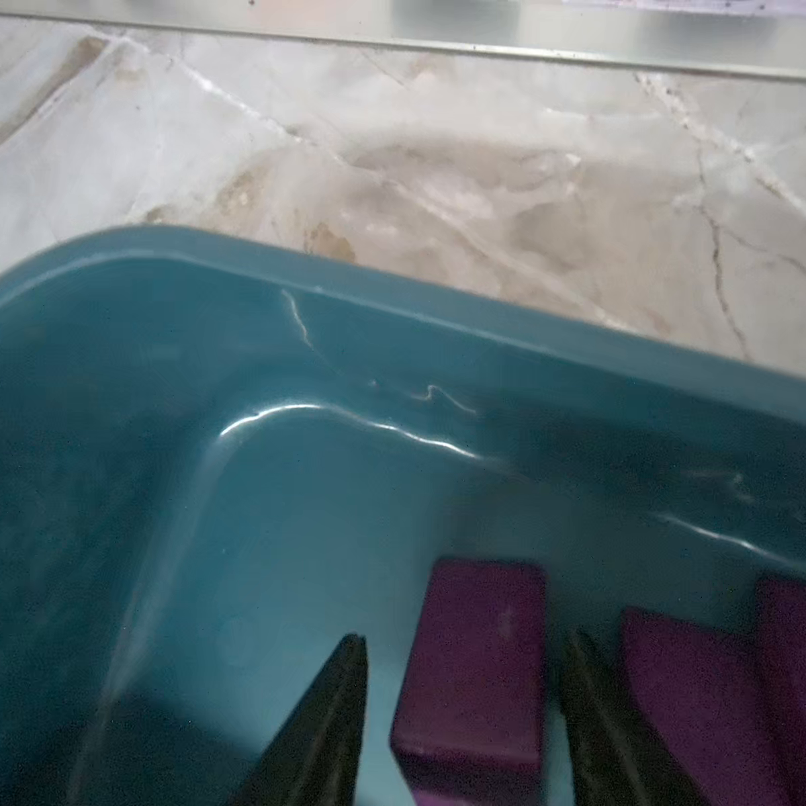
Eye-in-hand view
how much do i slide the jaws over and up or down so they're lined up on the purple brick at column 688, row 667
A. left by 47 mm; down by 2 mm
B. right by 47 mm; down by 2 mm
B
move needed by the fingertips to reach the purple cube at column 473, row 695, gripper frame
[mm]
right by 1 mm; down by 1 mm; back by 7 mm
camera to the purple brick at column 688, row 667 distance pls
A. 96 mm
B. 47 mm
A
